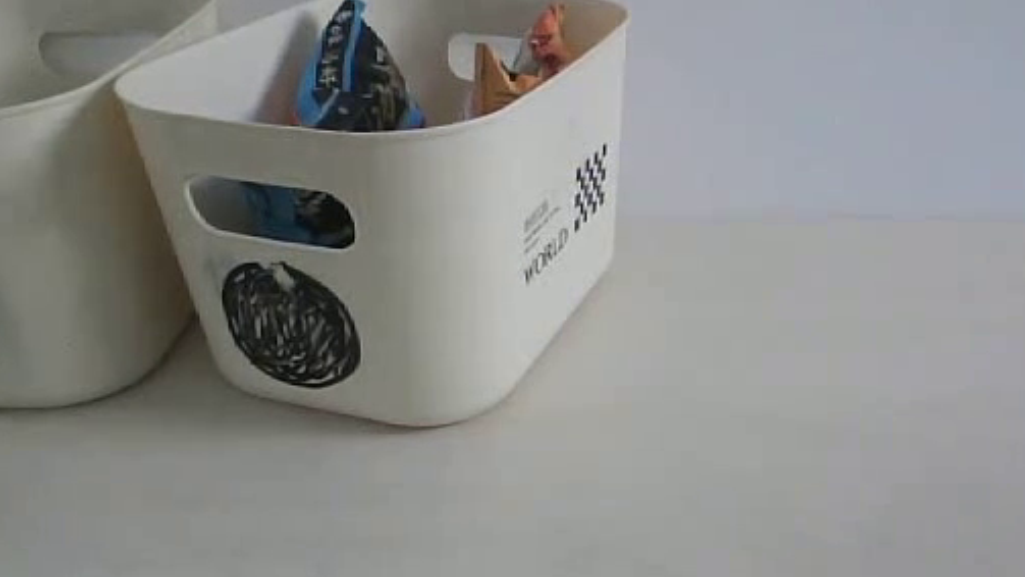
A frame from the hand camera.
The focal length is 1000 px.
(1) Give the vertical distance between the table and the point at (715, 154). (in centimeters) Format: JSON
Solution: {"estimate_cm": 4.3}
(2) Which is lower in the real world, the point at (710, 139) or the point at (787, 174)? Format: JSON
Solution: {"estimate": "point at (787, 174)"}
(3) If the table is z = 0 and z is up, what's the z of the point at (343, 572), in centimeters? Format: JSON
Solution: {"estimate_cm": 0.0}
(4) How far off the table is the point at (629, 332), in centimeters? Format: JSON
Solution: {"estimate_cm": 0.0}
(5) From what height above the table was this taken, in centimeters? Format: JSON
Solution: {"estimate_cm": 26.8}
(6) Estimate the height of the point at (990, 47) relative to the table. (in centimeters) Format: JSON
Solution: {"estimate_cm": 10.9}
